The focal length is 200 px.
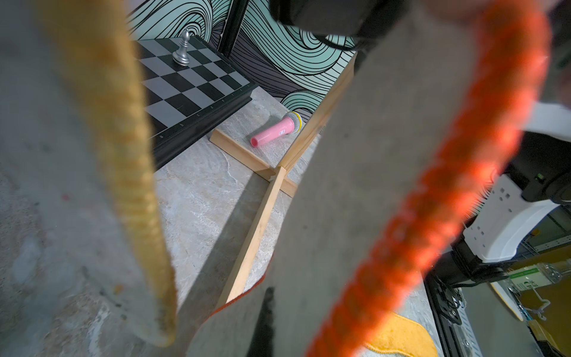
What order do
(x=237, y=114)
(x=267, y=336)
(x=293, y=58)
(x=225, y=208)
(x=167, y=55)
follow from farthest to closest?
1. (x=293, y=58)
2. (x=237, y=114)
3. (x=167, y=55)
4. (x=225, y=208)
5. (x=267, y=336)

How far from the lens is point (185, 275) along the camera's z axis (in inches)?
8.63

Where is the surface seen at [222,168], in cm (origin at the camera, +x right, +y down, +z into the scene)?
(-9.9, -2.0, 33.5)

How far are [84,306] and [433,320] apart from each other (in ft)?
1.832

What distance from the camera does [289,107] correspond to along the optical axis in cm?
68.1

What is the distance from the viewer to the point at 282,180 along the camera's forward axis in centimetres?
36.8

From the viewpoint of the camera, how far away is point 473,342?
42.7cm

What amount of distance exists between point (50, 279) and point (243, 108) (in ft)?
1.326

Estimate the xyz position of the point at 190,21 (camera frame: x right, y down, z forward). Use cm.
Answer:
(-20.5, -33.5, 44.6)

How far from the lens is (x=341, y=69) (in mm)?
586

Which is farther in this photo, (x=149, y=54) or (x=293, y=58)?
(x=293, y=58)

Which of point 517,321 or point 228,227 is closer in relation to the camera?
point 228,227

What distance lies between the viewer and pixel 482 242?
385 millimetres

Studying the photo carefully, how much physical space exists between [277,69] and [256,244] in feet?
1.818

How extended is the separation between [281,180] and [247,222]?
3.36 inches

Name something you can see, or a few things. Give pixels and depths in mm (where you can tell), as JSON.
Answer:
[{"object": "pink toy microphone", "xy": [274, 131], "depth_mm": 445}, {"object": "mustard insole", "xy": [92, 154]}]

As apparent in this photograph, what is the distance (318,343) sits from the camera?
0.165 ft

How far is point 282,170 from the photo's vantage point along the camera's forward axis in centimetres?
34.7
